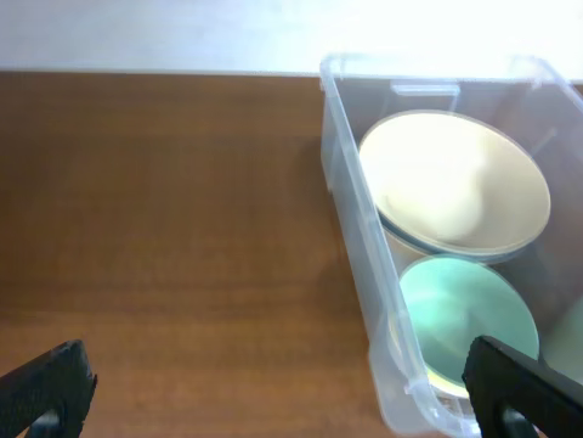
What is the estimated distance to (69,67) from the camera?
0.61 m

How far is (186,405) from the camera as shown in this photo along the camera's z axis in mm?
338

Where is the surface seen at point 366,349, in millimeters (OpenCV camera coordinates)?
(72, 126, 382)

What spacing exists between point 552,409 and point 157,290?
1.251 feet

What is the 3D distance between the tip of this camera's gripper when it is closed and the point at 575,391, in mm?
59

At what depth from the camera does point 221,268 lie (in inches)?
16.64

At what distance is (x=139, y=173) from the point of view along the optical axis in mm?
496

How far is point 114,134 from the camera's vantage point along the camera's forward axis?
1.758ft

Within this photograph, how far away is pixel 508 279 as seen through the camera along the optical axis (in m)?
0.44

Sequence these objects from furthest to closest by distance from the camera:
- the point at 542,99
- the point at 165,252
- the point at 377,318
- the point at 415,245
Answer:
the point at 542,99 → the point at 165,252 → the point at 415,245 → the point at 377,318

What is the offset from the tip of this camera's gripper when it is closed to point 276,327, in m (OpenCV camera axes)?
(-0.012, 0.073, 0.293)

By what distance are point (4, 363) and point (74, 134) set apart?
309mm

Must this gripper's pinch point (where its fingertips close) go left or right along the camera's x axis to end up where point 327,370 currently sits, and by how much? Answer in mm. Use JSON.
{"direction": "right", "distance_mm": 36}

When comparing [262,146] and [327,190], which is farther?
[262,146]

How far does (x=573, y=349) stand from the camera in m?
0.34

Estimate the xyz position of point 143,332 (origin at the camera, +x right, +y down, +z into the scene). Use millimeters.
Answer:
(-141, 109, 373)

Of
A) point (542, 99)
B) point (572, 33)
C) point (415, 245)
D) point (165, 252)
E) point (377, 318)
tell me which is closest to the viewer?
point (377, 318)

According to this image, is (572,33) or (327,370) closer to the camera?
(327,370)

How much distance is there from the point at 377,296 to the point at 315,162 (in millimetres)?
237

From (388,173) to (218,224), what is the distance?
212mm

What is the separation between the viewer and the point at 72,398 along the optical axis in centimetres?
8.6

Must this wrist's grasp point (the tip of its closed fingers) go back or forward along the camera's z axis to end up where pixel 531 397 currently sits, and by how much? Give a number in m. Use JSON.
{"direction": "back", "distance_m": 0.022}

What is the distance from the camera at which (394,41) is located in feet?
2.04

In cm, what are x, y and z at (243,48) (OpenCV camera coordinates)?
(-7.5, -26.6, 61.3)

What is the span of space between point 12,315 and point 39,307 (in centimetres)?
2.4

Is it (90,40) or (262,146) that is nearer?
(262,146)

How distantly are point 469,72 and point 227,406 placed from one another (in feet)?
1.48
